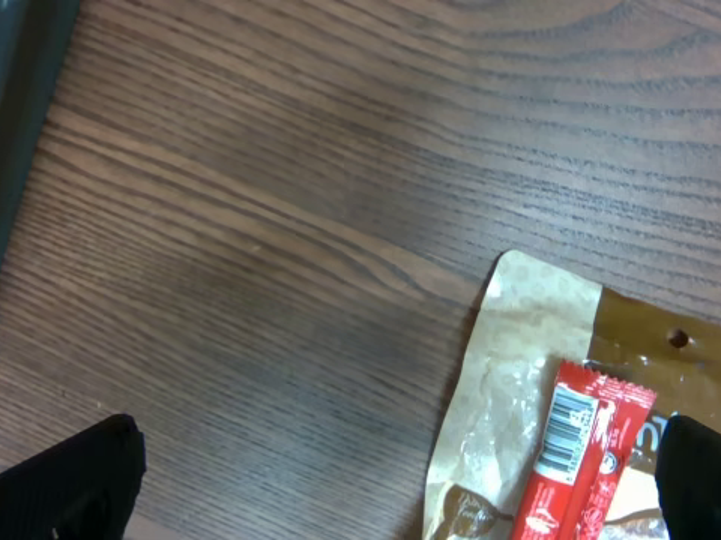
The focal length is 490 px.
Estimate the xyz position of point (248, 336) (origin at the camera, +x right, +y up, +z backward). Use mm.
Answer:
(-47, -29, -213)

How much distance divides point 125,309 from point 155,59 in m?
0.106

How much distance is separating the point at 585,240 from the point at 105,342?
209 mm

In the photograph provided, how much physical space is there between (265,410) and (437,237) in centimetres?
10.6

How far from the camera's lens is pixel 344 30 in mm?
194

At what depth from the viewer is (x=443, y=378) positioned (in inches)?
8.05

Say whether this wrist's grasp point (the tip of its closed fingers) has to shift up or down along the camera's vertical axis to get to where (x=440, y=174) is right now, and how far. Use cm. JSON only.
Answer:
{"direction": "up", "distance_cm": 7.2}

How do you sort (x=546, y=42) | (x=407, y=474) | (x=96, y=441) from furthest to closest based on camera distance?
(x=407, y=474)
(x=546, y=42)
(x=96, y=441)

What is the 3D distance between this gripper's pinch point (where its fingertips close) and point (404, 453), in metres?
0.125

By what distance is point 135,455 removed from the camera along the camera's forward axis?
0.096 metres

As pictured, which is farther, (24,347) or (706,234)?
(24,347)

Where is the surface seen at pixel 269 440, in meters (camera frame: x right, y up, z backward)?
(-0.039, -0.075, -0.217)

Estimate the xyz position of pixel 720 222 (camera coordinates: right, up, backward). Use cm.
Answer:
(14.3, 1.9, -18.3)

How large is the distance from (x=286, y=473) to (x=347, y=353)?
62mm

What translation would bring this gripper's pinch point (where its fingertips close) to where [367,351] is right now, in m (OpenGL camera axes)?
(-0.003, -0.001, -0.112)

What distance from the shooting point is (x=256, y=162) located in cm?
20.4

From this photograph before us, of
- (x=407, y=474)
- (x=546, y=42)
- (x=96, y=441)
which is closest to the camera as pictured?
(x=96, y=441)

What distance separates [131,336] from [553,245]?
0.604 ft

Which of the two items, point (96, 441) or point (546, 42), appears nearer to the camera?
point (96, 441)

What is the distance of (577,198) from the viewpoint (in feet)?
0.621

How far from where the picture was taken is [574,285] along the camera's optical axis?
0.191 metres

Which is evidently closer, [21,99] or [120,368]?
[21,99]

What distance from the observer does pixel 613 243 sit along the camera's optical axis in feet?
0.622

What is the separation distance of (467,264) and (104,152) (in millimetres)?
159

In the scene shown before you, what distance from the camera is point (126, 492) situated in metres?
0.092

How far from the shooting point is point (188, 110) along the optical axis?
0.205 m

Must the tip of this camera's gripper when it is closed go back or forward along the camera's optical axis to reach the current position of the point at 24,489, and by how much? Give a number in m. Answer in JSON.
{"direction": "back", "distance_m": 0.026}
